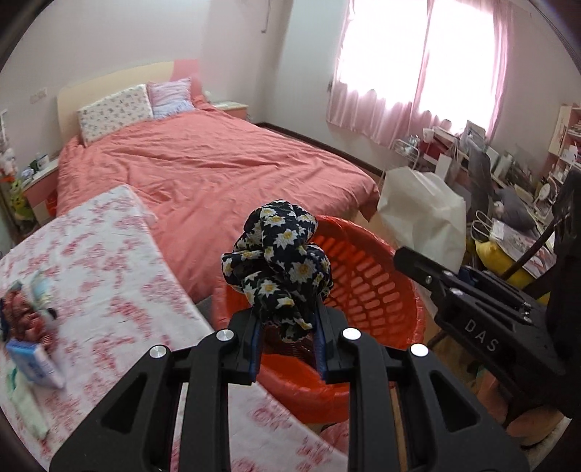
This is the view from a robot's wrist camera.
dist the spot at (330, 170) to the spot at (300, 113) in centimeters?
About 192.0 cm
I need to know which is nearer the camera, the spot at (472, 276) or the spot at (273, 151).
The spot at (472, 276)
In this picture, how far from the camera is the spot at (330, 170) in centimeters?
About 105.0 cm
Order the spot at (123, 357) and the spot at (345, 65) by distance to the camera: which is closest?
The spot at (123, 357)
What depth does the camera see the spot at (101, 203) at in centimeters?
About 29.8 cm
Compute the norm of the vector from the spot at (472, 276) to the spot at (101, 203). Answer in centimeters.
About 51.6 cm
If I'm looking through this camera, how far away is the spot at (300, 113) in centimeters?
About 252.4 cm
